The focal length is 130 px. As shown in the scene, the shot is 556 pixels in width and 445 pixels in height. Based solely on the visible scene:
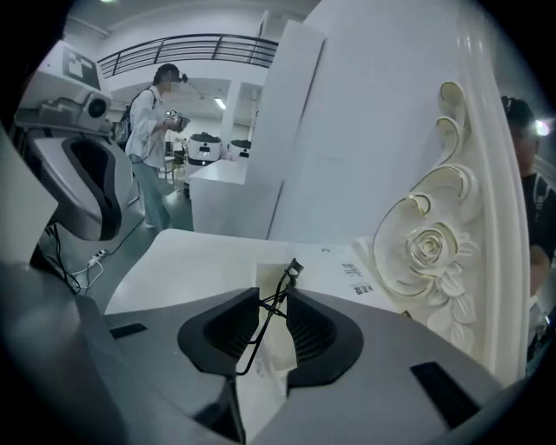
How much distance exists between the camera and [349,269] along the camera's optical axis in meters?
0.18

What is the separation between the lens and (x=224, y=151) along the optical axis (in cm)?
193.0

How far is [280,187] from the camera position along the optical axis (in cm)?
81.6

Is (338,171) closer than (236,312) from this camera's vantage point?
No

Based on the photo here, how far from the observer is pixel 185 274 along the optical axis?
0.21 meters

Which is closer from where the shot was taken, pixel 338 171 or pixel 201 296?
pixel 201 296

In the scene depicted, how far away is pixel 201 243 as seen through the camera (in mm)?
286

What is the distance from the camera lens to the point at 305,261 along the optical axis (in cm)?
19.0

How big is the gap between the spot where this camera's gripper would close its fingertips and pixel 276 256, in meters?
0.21

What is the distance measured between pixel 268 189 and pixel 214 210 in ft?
1.27

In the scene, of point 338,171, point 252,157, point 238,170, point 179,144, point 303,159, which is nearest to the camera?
point 338,171

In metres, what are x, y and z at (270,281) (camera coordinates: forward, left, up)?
(0.202, 0.012, -0.094)

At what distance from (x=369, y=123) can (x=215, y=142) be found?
1953mm

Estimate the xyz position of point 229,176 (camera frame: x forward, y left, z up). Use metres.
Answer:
(0.851, 0.334, 0.326)

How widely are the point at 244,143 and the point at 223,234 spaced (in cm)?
161.6

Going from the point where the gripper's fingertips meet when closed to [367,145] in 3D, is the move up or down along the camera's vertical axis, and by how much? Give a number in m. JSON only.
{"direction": "up", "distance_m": 0.238}

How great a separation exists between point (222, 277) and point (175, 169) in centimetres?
305.4

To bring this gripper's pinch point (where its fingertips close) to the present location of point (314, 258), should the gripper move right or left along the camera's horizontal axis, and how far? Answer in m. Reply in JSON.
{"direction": "right", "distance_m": 0.065}

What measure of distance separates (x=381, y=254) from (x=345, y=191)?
0.653 ft

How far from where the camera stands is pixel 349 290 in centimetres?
14.8

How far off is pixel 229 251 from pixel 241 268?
56 millimetres

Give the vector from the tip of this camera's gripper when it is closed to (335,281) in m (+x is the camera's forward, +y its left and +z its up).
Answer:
(0.054, -0.086, -0.025)

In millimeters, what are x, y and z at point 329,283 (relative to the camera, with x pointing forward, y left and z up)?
(157, -68, -79)

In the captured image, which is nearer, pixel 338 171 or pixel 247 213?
pixel 338 171

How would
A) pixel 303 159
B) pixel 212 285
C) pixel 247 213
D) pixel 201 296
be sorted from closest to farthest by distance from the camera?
pixel 201 296 → pixel 212 285 → pixel 303 159 → pixel 247 213

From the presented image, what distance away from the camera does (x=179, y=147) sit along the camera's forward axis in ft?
7.40

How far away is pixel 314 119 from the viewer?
0.50 metres
